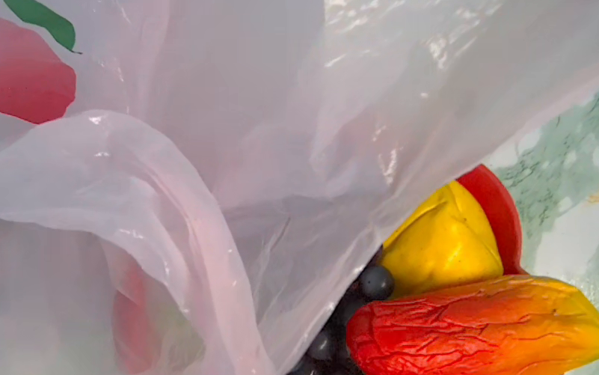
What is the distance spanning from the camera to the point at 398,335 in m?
0.245

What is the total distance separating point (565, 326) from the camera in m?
0.261

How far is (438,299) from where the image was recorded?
26.2 cm

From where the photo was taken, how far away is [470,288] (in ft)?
0.883

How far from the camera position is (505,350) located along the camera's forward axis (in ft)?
0.817

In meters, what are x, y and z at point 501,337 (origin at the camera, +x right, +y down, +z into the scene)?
(0.087, 0.065, 0.249)

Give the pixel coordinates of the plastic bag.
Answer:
(109, 203)

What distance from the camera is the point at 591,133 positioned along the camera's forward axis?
1.266ft

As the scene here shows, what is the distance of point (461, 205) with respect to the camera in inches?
11.41

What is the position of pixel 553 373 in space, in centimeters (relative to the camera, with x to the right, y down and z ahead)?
(12.0, 8.7, 27.4)

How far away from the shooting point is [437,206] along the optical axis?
0.284 metres
